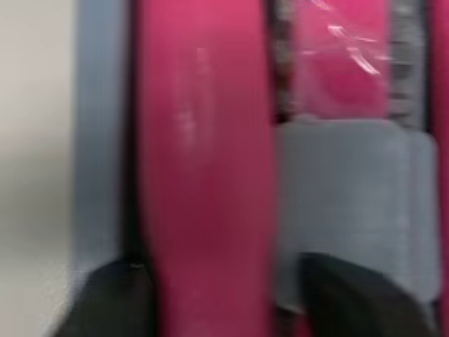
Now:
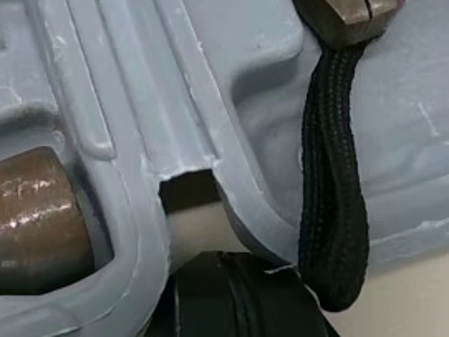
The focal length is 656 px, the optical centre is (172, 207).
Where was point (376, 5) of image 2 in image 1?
out of view
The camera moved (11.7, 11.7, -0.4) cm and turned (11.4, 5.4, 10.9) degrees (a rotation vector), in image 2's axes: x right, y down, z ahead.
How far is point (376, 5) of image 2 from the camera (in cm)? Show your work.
Match in image 1: out of view, so can't triangulate
Estimated depth ≈ 9.7 cm
